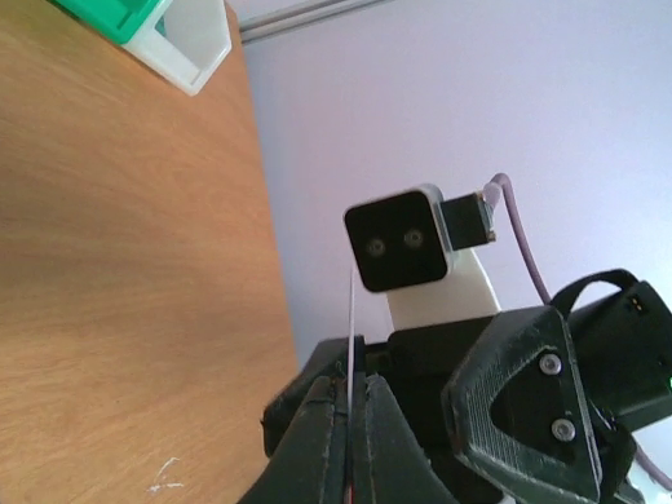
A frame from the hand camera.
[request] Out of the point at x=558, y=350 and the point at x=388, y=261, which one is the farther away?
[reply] point at x=388, y=261
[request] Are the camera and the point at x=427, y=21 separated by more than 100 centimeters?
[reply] nope
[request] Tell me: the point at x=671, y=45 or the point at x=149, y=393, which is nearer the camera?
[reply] point at x=149, y=393
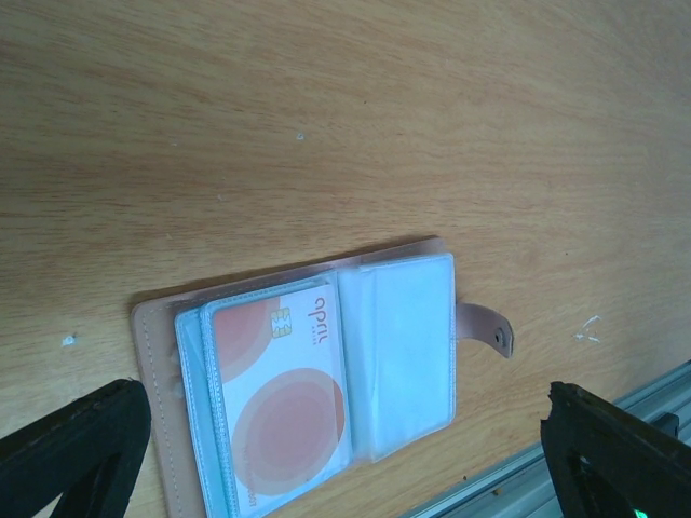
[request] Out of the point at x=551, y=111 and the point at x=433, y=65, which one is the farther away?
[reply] point at x=551, y=111
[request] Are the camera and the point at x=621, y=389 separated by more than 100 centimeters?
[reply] nope
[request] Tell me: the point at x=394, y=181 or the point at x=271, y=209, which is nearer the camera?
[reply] point at x=271, y=209
